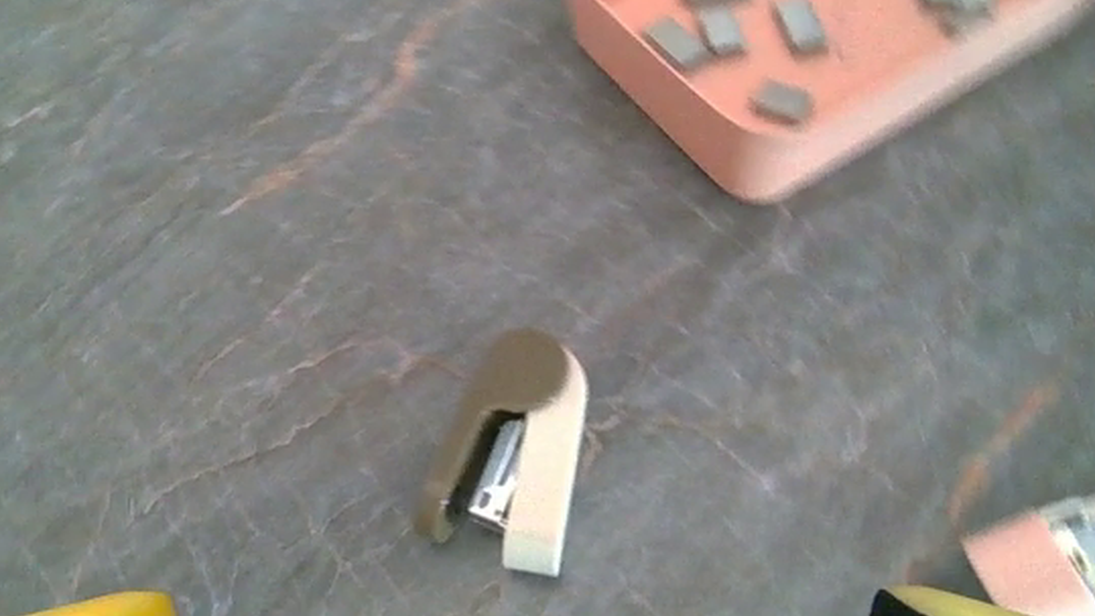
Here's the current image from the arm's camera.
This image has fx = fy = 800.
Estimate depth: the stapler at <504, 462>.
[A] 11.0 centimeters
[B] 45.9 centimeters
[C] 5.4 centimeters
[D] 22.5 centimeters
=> [D]
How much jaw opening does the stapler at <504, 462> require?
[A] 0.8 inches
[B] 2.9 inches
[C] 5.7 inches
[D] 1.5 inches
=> [D]
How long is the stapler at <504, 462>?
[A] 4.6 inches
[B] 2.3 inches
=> [B]
